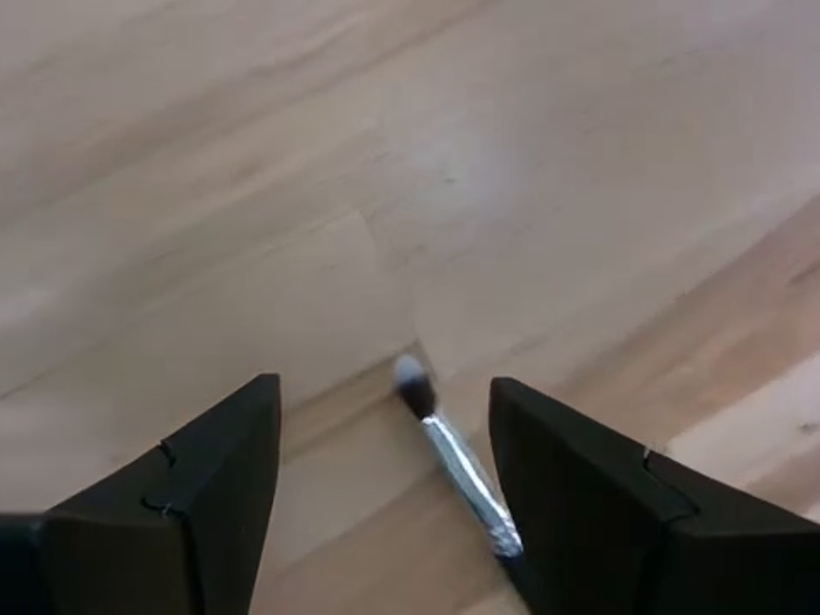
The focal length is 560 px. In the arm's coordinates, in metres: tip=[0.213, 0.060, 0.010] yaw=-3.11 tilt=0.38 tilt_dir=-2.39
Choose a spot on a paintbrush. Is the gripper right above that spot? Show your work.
Paintbrush: at (455, 460)
Where the gripper would land: (373, 400)
Error right in the picture: about 0.020 m
Error up in the picture: about -0.016 m
Picture right, in the arm's axes = (cos(yaw), sin(yaw)) = (cos(-3.11), sin(-3.11)) = (-1.000, -0.032)
Picture up, in the arm's axes = (-sin(yaw), cos(yaw)) = (0.032, -1.000)
Move = error right * picture right + error up * picture up = 0.020 * (-1.000, -0.032) + (-0.016) * (0.032, -1.000) = (-0.021, 0.015) m
Goal = tip + move = (0.213, 0.060) + (-0.021, 0.015) = (0.192, 0.075) m
Distance to move = sqrt((-0.021)^2 + 0.015^2) = 0.026 m
Lined up (within 0.02 m)? 0.026 >= 0.02, so no
